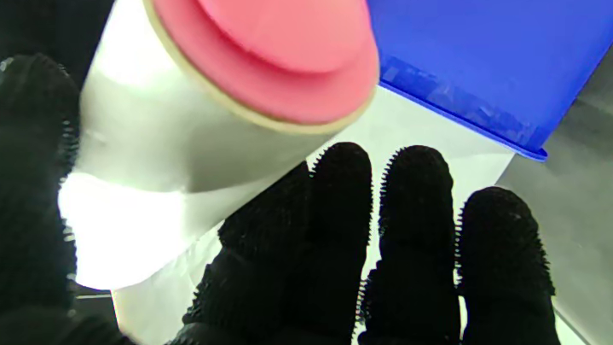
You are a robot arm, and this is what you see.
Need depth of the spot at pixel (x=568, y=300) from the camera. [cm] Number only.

45.8

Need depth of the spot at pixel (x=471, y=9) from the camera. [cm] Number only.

35.6

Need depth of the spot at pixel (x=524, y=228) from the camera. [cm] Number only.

11.4

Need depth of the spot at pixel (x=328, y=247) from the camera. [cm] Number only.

12.3

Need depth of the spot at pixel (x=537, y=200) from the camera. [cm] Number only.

49.3

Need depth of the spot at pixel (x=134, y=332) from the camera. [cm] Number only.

110.1

